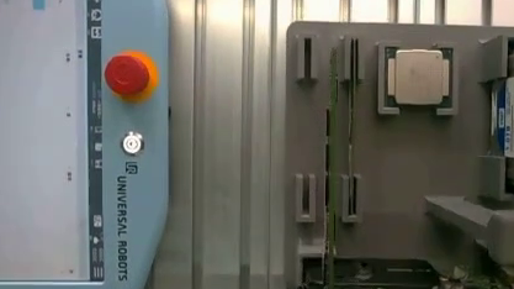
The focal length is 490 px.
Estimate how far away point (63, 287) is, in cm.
36.6
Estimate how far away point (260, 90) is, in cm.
40.2
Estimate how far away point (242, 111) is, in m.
0.401
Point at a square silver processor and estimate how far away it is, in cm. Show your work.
Location: (417, 80)
Endpoints: (387, 77), (449, 77)
Size in pixels = 449 - 387 = 62 px
Real size ~ 4.9 cm
Depth = focal length * real size / size in pixels = 490 * 4.9 / 62 = 38.7 cm
